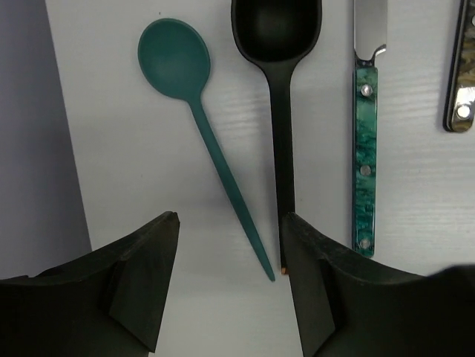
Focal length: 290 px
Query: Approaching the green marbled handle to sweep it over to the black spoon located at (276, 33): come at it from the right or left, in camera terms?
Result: right
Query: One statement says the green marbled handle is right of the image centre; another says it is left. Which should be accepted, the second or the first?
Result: the first
